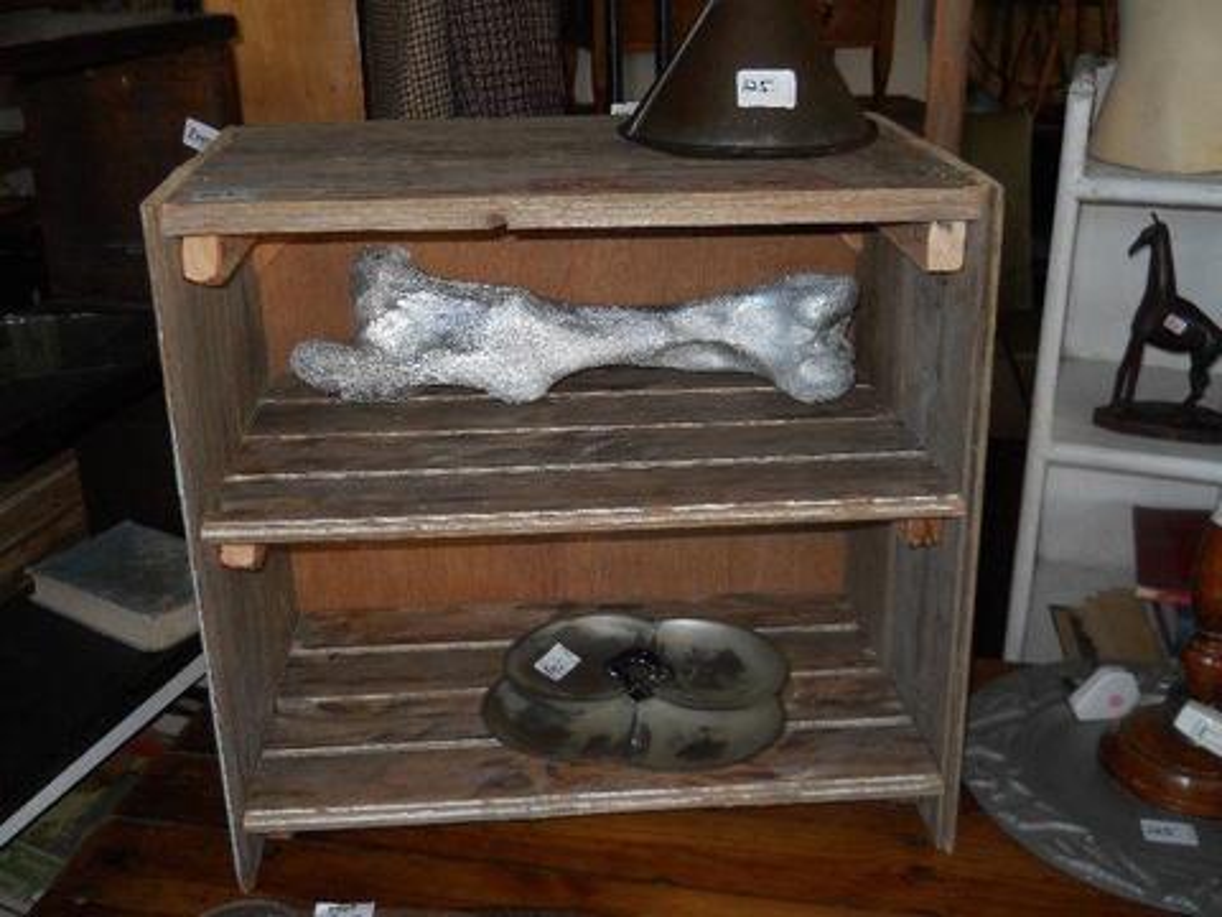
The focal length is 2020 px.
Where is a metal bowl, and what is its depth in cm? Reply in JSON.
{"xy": [630, 729], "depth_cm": 157.4}
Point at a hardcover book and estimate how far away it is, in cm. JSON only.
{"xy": [123, 587], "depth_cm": 178.5}
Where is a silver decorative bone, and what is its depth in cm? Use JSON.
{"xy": [576, 334], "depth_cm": 155.4}
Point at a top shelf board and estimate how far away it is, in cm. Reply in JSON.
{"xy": [543, 179], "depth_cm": 136.8}
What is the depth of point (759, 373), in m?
1.587
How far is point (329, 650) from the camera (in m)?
1.688
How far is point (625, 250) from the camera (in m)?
1.640
